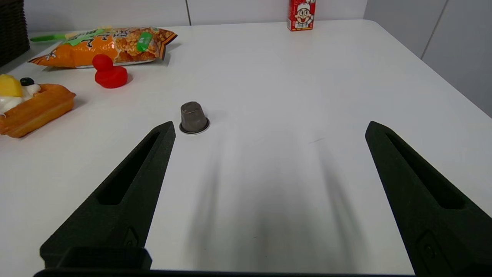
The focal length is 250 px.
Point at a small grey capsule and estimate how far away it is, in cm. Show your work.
Pixel: (193, 119)
Edge pixels: (194, 101), (194, 133)
Span in pixels = 133 − 101 = 32 px
True span ≈ 3.8 cm
Distance from the camera = focal length × true span ÷ span in pixels = 250 × 3.8 ÷ 32 = 29.7 cm
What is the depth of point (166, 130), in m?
0.119
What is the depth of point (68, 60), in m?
0.403
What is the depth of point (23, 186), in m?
0.241
